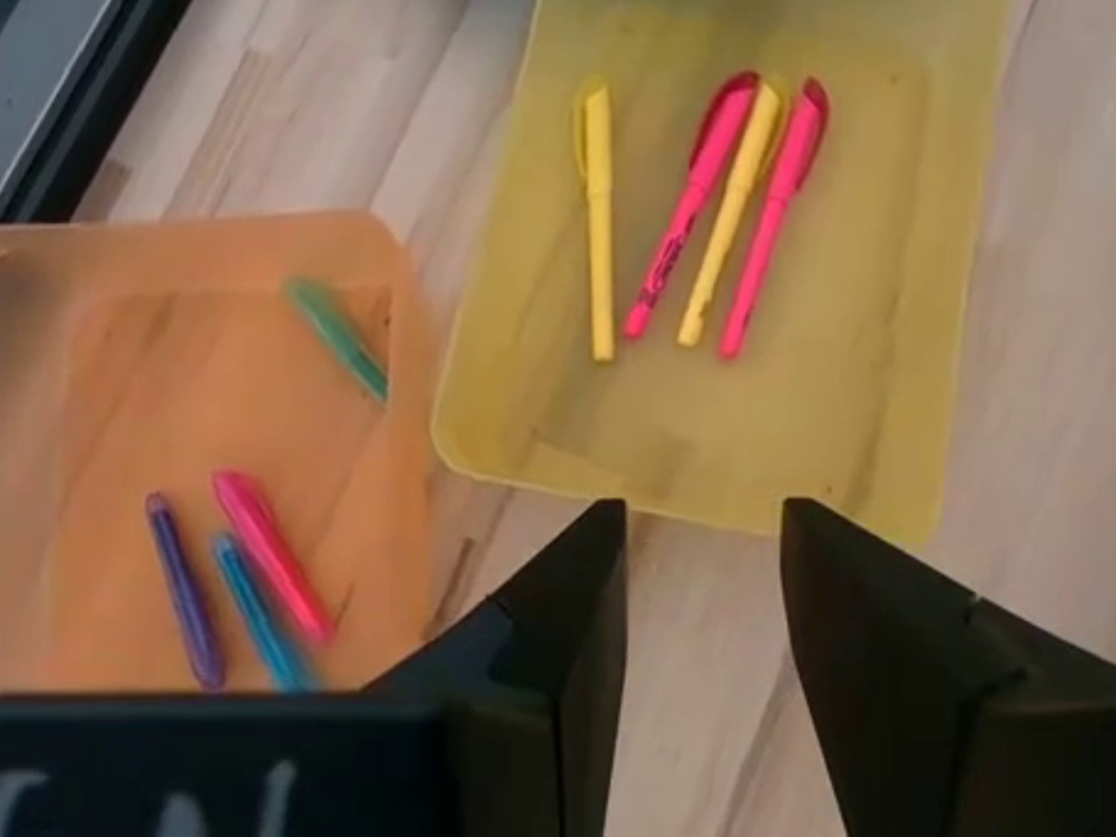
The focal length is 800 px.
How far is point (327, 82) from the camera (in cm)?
38.9
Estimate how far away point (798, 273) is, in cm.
36.7
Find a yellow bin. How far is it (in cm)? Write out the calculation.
Position in the image: (692, 433)
Edges: (499, 189), (970, 255)
Size in pixels = √((970 − 499)² + (255 − 189)²) = 476 px
True size ≈ 22.1 cm
Distance from the camera = focal length × true size ÷ size in pixels = 800 × 22.1 ÷ 476 = 37.1 cm
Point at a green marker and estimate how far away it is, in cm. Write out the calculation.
Position in the image: (312, 295)
Edges: (295, 278), (386, 393)
Size in pixels = √((386 − 295)² + (393 − 278)²) = 147 px
True size ≈ 6.8 cm
Distance from the camera = focal length × true size ÷ size in pixels = 800 × 6.8 ÷ 147 = 37.0 cm
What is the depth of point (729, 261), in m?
0.366
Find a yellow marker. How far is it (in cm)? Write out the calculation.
Position in the image: (768, 101)
Edges: (689, 344), (774, 90)
Size in pixels = √((774 − 689)² + (344 − 90)²) = 268 px
True size ≈ 12.6 cm
Distance from the camera = focal length × true size ÷ size in pixels = 800 × 12.6 ÷ 268 = 37.6 cm
